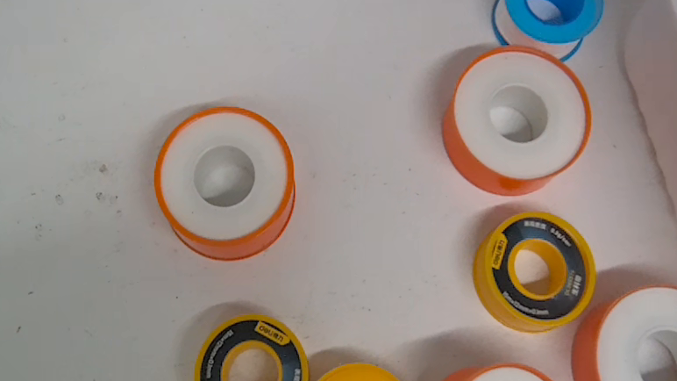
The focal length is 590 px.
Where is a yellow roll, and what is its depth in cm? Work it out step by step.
Location: (533, 309)
Edge pixels: (480, 300), (587, 246)
Apparent span = √((587 − 480)² + (300 − 246)²) = 120 px
Actual span ≈ 5.9 cm
Distance from the camera = focal length × actual span / apparent span = 590 × 5.9 / 120 = 29.0 cm
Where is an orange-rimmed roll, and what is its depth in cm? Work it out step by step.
Location: (224, 159)
Edge pixels: (224, 107), (224, 259)
Apparent span = 259 − 107 = 152 px
Actual span ≈ 7.3 cm
Distance from the camera = focal length × actual span / apparent span = 590 × 7.3 / 152 = 28.3 cm
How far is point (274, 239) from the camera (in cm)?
30.7
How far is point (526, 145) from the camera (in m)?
0.302
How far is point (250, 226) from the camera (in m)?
0.287
